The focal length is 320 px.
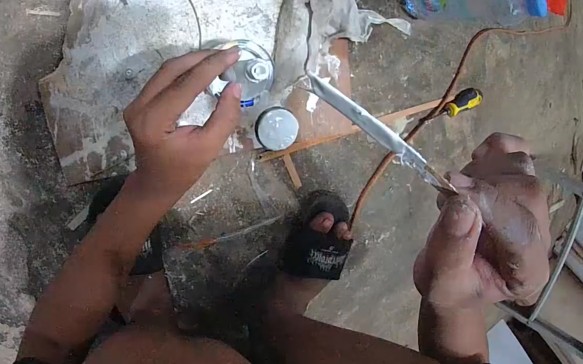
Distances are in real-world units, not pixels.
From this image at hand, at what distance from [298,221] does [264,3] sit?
0.324m

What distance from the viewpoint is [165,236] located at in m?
0.437

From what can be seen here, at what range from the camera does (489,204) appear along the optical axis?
0.118 m

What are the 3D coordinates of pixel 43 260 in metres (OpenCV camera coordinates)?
(-0.371, 0.124, 0.369)

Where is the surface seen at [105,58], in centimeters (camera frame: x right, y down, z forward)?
(-21.4, -15.1, 31.2)

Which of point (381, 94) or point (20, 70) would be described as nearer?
point (20, 70)

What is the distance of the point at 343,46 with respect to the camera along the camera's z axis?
0.420 m

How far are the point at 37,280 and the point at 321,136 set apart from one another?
499 mm

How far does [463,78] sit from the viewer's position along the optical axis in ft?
1.776

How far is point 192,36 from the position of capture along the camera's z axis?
342 millimetres

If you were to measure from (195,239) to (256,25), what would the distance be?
316mm

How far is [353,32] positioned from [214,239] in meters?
0.357

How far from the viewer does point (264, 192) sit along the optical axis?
469 millimetres

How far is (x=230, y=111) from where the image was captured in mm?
245

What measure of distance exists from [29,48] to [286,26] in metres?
0.325

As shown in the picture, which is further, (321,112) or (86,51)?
(321,112)

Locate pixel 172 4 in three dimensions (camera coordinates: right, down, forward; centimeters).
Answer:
(-13.1, -21.3, 31.8)

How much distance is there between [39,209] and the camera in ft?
1.132

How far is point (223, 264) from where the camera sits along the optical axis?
1.609 ft

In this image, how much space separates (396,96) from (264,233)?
30.9 centimetres
